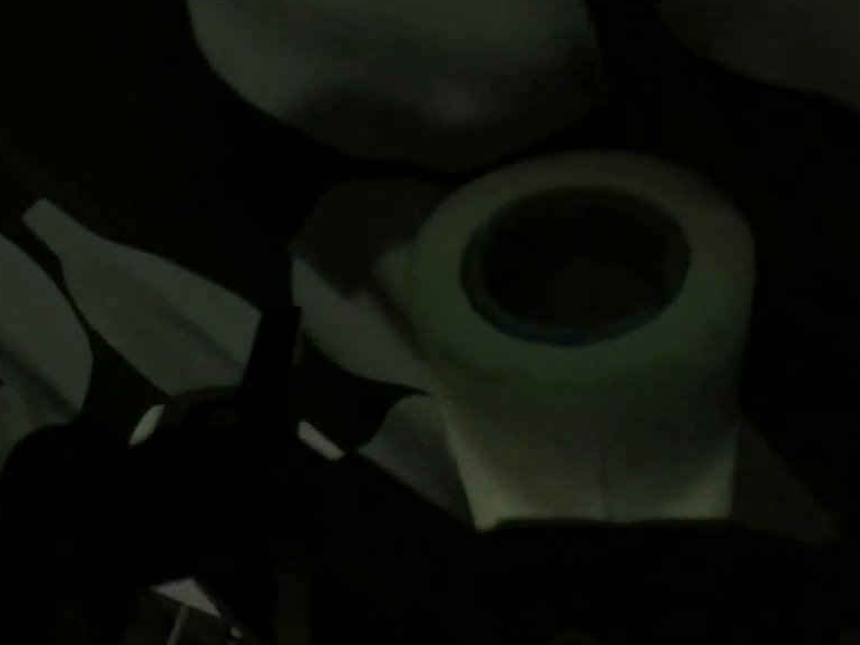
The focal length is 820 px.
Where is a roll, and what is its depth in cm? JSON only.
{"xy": [568, 281], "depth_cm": 14.6}
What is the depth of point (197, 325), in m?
0.221
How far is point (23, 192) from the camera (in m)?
0.205
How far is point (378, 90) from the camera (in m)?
0.146
